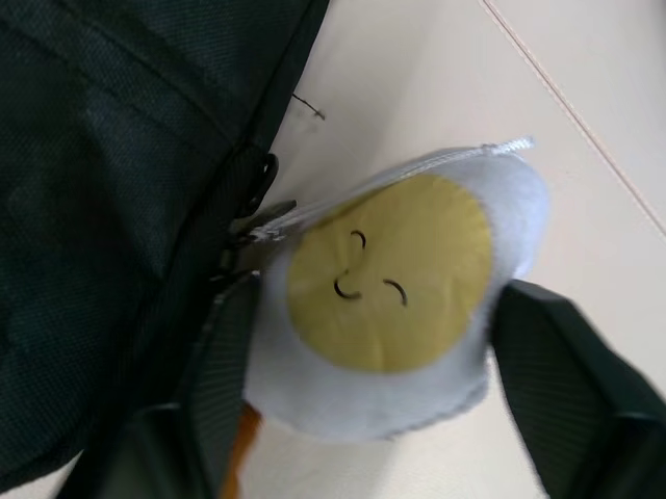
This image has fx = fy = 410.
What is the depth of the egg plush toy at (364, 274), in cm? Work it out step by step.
True span ~ 5.2 cm
Edges: (280, 244), (489, 319)
Span in the image = sqrt((489 - 280)**2 + (319 - 244)**2) = 222 px
Distance from the camera = focal length * true span / span in the image = 410 * 5.2 / 222 = 9.6 cm
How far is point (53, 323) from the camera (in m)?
0.071
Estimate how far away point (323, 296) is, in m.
0.094
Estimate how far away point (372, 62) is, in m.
0.150
